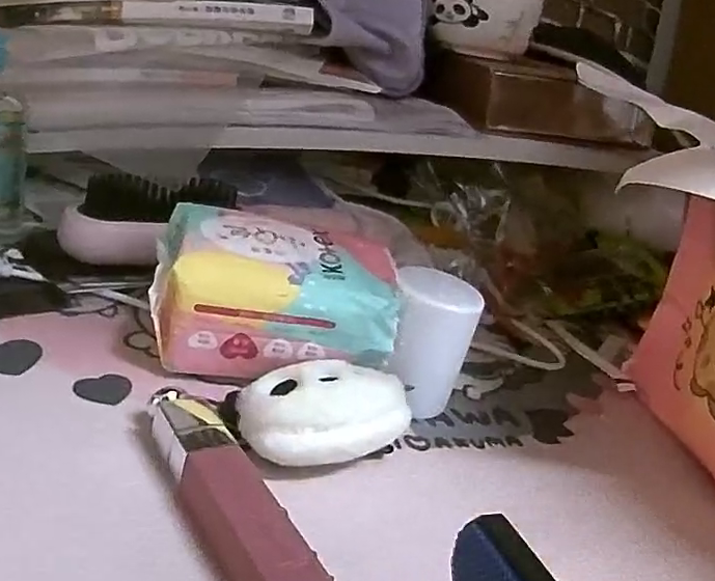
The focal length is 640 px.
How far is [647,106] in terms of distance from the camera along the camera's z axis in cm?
35.6

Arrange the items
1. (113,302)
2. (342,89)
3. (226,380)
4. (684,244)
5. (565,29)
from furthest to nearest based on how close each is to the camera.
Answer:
(565,29) > (342,89) > (684,244) > (113,302) > (226,380)

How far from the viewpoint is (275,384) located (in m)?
0.21

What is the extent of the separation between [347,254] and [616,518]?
0.16m

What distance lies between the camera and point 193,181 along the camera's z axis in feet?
1.04

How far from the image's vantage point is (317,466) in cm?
20.2

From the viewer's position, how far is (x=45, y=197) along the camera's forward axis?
323mm

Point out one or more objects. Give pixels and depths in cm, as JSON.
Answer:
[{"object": "lipstick", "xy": [240, 520], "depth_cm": 15.9}]

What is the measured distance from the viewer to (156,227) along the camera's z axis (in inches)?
11.96

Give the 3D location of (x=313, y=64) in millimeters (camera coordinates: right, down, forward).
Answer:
(-23, -146, 399)

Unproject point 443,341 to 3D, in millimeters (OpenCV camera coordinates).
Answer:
(34, 19, 249)

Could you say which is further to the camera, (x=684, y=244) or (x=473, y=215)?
(x=473, y=215)

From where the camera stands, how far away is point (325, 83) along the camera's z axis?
1.262 feet

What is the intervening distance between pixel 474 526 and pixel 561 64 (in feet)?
1.76

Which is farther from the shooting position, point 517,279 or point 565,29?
point 565,29

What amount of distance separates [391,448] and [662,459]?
0.504 feet

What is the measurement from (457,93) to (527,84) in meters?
0.06

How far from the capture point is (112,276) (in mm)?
294
